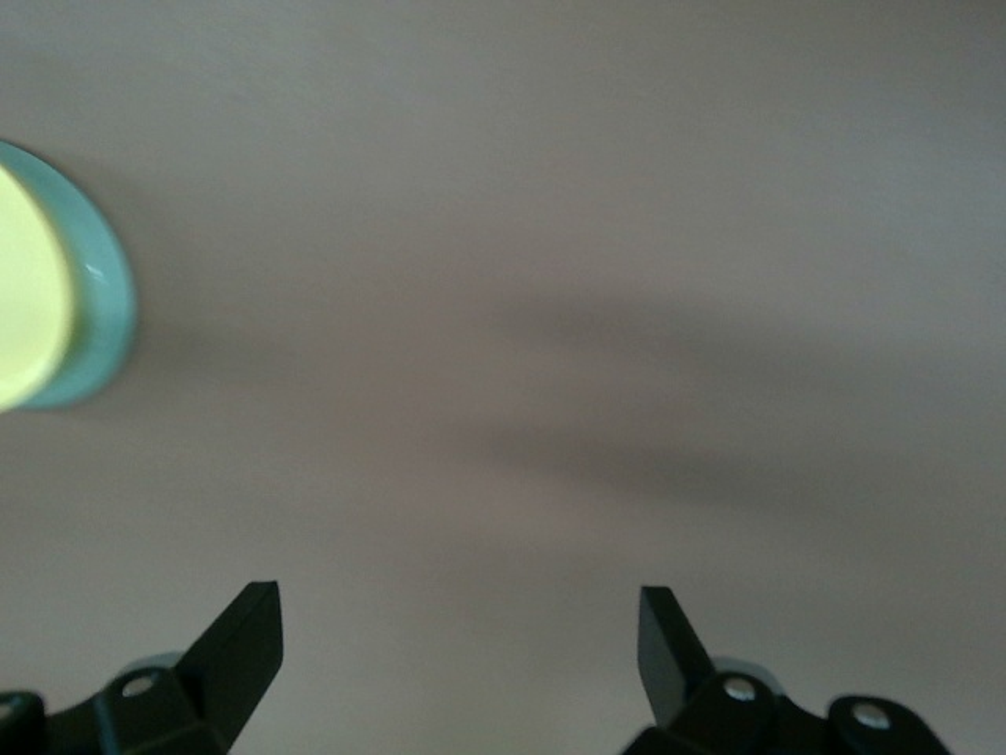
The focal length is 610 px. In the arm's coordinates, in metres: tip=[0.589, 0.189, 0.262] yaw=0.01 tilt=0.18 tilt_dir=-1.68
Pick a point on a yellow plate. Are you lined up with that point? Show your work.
Yellow plate: pixel (36, 283)
Going straight down, the gripper lands at: (495, 354)
Gap right in the picture: about -0.262 m
Gap up in the picture: about 0.060 m
Picture right, in the arm's axes = (cos(yaw), sin(yaw)) = (cos(0.01), sin(0.01)) = (1.000, 0.010)
Picture up, in the arm's axes = (-sin(yaw), cos(yaw)) = (-0.010, 1.000)
Move = gap right * picture right + gap up * picture up = -0.262 * (1.000, 0.010) + 0.060 * (-0.010, 1.000) = (-0.263, 0.057) m
Target = tip + move = (0.589, 0.189) + (-0.263, 0.057) = (0.326, 0.246) m
Distance to move = sqrt((-0.263)^2 + 0.057^2) = 0.269 m
Lined up (within 0.02 m)? 0.269 >= 0.02, so no
